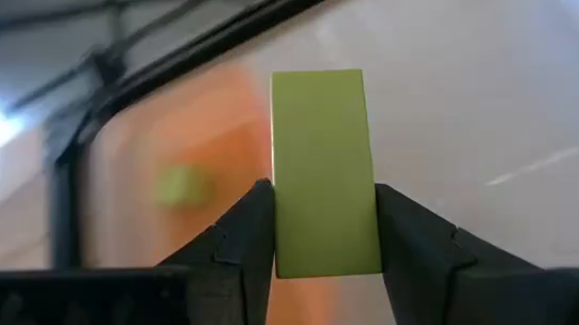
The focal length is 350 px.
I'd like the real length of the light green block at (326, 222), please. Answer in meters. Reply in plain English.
About 0.06 m, I think.

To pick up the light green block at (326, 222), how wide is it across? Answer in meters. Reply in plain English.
Around 0.03 m, I'd say.

